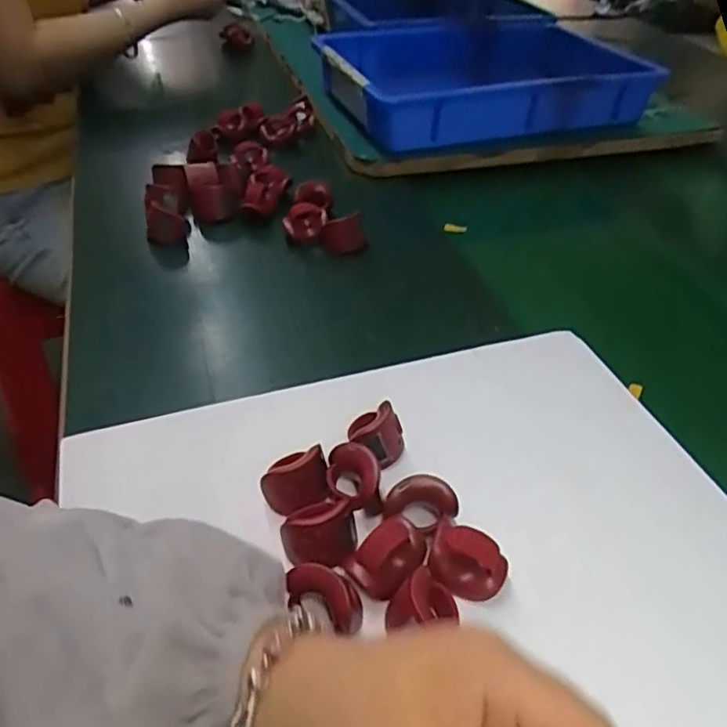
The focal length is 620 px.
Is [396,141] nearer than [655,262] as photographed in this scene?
Yes

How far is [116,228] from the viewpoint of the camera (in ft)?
1.877

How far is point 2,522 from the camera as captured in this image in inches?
10.63

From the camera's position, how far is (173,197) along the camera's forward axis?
0.575m

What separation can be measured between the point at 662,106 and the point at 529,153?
0.241m

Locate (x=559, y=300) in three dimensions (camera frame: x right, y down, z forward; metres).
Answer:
(0.337, -0.108, 1.066)

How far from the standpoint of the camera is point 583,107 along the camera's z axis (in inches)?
27.80

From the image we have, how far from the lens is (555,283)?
3.355 feet

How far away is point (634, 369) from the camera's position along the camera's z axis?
4.123ft

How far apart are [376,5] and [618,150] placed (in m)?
0.465

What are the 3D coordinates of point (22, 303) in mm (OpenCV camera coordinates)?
(-555, -97, 1009)

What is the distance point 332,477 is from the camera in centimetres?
35.1

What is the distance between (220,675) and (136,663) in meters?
0.029

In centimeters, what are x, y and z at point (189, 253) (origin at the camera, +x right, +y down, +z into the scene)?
(-15.5, -9.8, 55.1)

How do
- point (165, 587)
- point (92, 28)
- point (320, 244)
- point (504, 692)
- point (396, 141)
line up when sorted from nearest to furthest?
1. point (504, 692)
2. point (165, 587)
3. point (320, 244)
4. point (396, 141)
5. point (92, 28)

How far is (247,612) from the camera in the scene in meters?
0.233

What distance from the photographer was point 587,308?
1.177 metres

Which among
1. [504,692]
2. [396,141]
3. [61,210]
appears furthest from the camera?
[61,210]

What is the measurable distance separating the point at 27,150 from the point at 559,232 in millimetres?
760

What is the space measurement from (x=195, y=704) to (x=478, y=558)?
0.154 m

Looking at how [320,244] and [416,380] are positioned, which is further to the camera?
[320,244]

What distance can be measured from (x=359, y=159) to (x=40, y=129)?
20.43 inches

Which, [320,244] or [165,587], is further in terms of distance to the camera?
[320,244]
